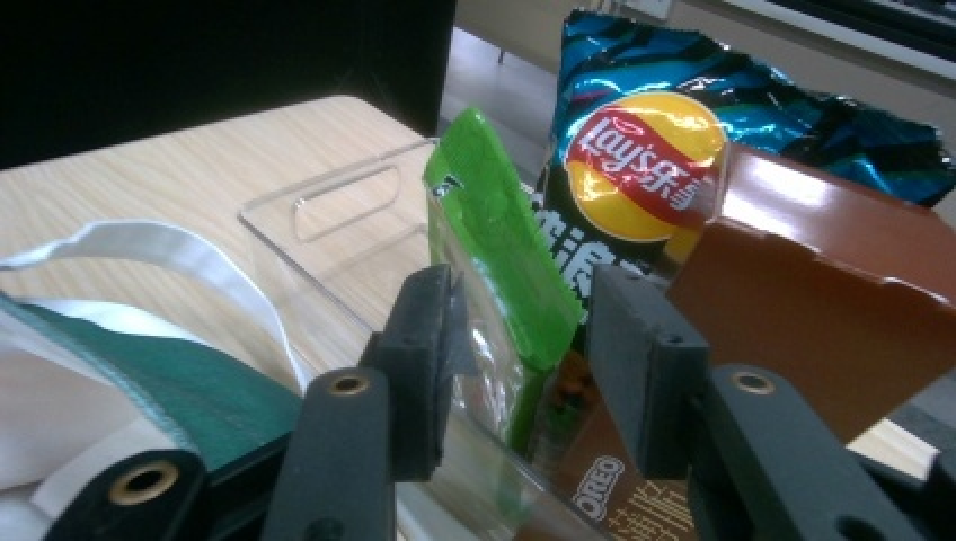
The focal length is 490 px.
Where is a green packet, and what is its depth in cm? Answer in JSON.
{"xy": [485, 240], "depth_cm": 16.6}
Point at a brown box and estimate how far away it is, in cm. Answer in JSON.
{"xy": [810, 287], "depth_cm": 9.5}
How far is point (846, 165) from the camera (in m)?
0.14
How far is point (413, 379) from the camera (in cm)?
7.3
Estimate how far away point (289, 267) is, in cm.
23.1
